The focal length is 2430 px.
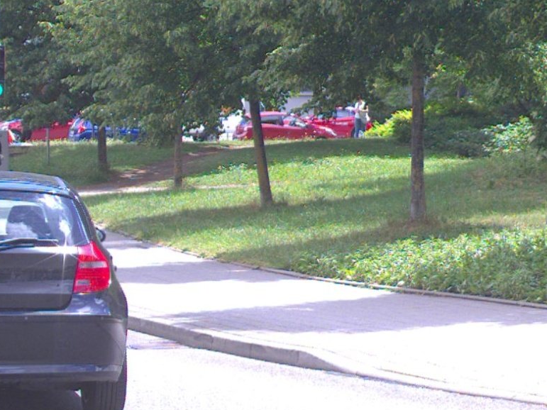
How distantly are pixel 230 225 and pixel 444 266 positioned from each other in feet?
44.1

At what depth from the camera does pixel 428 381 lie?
16.4 m

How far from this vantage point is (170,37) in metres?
39.2

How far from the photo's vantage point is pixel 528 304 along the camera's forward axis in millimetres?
22365

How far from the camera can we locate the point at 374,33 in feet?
107

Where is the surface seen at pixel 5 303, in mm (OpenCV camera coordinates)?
(-1414, 515, 12885)

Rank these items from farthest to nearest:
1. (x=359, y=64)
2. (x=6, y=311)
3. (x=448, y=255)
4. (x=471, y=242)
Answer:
(x=359, y=64), (x=471, y=242), (x=448, y=255), (x=6, y=311)

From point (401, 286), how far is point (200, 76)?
1483 centimetres

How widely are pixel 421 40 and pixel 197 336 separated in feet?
36.5

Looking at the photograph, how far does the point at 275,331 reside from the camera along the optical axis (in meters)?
20.5

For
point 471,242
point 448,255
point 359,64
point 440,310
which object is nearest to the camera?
point 440,310

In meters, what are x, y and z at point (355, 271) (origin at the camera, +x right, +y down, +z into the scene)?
(0.92, 0.74, 27.38)

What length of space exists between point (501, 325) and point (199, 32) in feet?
63.4

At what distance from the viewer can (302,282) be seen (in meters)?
27.7

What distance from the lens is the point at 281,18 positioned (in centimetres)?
3162

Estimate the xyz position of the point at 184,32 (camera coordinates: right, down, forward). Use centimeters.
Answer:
(-143, -275, 3907)

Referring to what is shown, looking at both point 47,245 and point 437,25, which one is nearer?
point 47,245

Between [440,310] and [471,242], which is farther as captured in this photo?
[471,242]

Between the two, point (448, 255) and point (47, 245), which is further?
point (448, 255)

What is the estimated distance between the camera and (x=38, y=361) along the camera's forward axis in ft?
42.5

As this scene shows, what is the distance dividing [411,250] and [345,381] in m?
11.1

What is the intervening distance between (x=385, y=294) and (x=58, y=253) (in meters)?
12.7

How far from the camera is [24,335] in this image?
12805 millimetres
